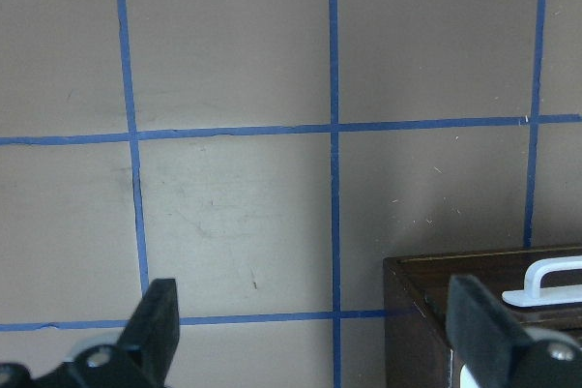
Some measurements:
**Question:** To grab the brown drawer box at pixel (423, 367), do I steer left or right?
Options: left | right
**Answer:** right

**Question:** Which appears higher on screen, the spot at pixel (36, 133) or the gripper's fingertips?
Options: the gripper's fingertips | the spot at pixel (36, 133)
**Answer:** the spot at pixel (36, 133)

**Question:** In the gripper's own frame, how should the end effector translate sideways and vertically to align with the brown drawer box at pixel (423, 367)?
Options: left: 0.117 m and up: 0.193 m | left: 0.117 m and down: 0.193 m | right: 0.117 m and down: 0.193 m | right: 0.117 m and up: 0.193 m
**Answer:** right: 0.117 m and down: 0.193 m

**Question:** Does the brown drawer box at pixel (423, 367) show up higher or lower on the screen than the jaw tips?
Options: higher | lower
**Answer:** lower

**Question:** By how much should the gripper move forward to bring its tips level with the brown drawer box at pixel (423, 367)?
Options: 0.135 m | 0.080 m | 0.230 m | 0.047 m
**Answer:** 0.230 m

